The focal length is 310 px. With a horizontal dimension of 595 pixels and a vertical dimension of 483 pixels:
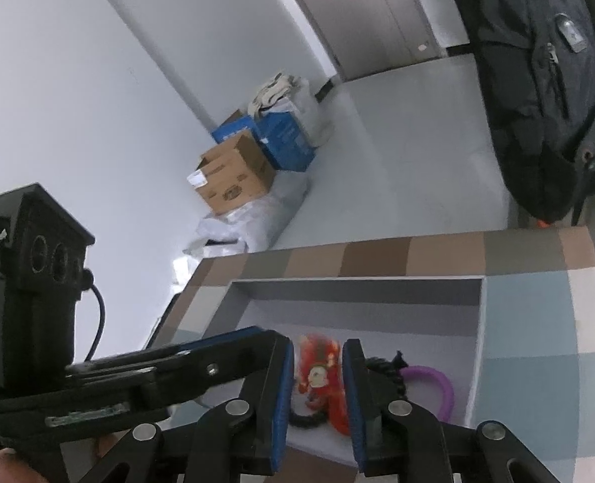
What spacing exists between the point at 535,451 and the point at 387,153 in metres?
1.23

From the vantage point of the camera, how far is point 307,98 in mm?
1441

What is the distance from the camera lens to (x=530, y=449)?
0.10 m

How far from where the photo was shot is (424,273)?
22.0 centimetres

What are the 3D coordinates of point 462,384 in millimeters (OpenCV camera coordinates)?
(93, 80, 143)

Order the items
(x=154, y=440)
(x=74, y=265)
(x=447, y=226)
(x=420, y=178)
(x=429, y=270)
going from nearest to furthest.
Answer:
(x=154, y=440) → (x=74, y=265) → (x=429, y=270) → (x=447, y=226) → (x=420, y=178)

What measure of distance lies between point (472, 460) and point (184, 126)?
1.38m

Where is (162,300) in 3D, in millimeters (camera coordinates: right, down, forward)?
(-519, 215, 1090)

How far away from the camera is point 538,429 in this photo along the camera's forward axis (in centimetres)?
10.2

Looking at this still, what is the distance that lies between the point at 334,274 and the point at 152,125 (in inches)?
44.53

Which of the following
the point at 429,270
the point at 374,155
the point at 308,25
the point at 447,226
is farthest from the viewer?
the point at 308,25

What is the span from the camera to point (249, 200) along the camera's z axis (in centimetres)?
117.1

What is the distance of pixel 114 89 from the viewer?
0.93 meters

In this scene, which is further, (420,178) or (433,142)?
(433,142)

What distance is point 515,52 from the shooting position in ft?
0.67

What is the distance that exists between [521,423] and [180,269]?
115.5 centimetres

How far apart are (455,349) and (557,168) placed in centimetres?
25.6

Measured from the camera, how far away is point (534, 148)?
0.27m

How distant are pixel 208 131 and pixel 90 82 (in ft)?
2.02

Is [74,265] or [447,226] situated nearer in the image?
[74,265]

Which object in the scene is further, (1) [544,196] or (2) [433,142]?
(2) [433,142]

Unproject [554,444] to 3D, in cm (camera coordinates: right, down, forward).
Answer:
(13.2, 10.2, 9.0)

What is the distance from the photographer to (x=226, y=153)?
1.07m
